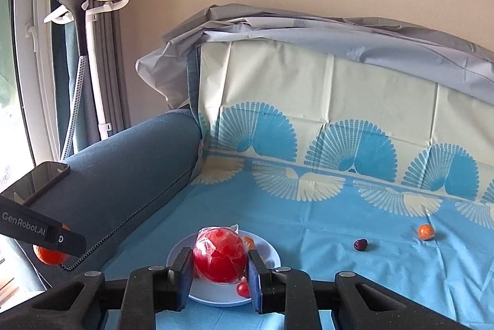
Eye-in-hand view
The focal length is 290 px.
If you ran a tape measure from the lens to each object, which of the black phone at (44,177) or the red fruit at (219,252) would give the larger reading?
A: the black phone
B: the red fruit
A
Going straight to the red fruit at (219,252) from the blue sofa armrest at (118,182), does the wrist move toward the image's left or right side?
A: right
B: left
A
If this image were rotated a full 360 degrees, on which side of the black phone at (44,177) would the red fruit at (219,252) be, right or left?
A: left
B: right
B
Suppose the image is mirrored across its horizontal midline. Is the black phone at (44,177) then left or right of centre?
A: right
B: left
B
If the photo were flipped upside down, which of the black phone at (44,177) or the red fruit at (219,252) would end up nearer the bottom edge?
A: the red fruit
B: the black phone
B
